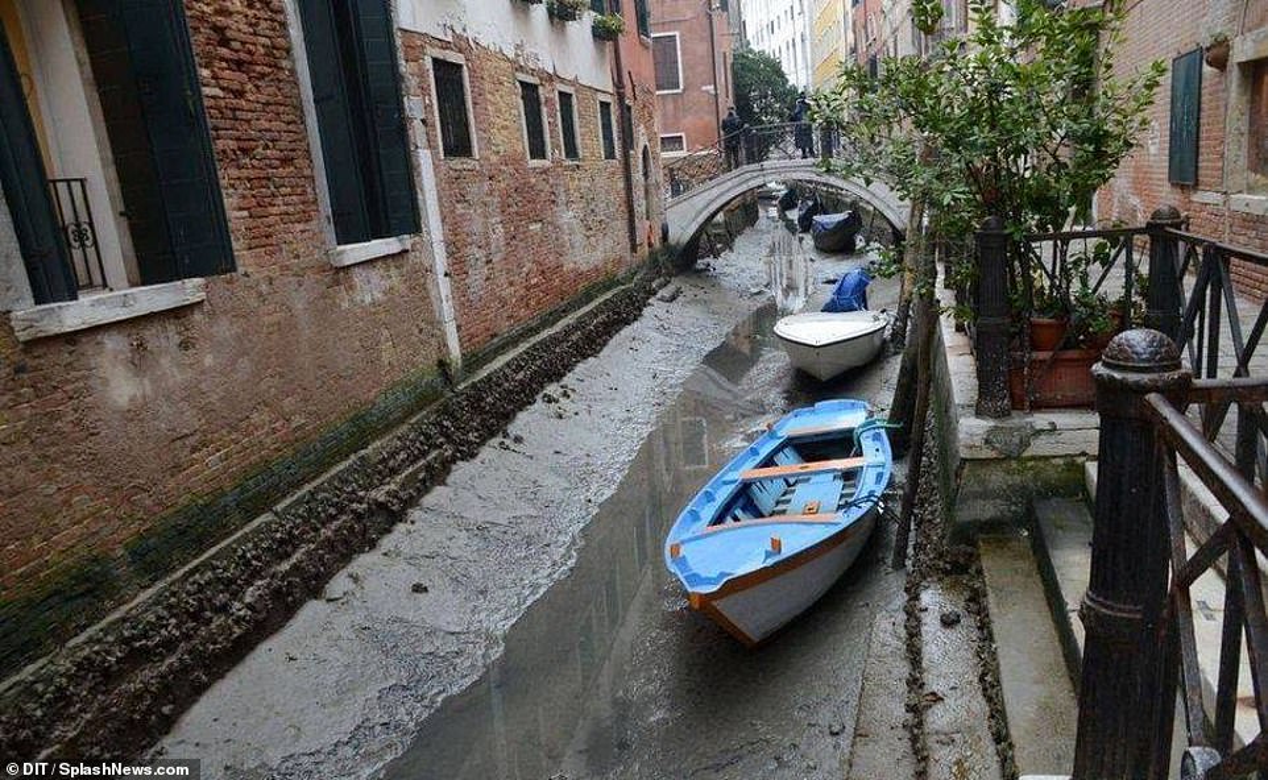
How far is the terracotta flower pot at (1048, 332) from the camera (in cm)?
474.4
